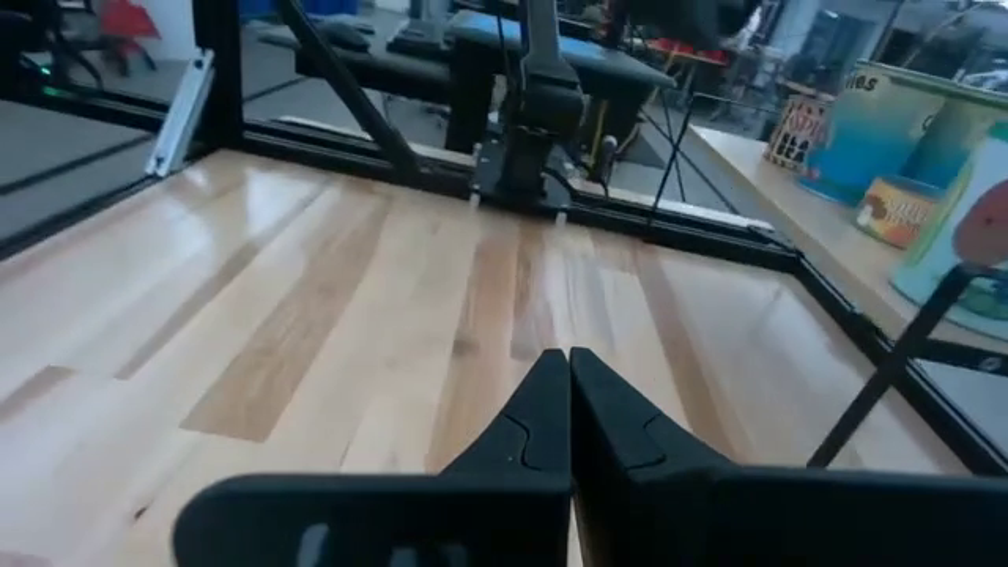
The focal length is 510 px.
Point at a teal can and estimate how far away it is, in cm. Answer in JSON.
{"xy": [887, 104], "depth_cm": 37.0}
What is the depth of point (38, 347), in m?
0.299
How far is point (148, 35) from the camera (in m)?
2.957
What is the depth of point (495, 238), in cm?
55.6
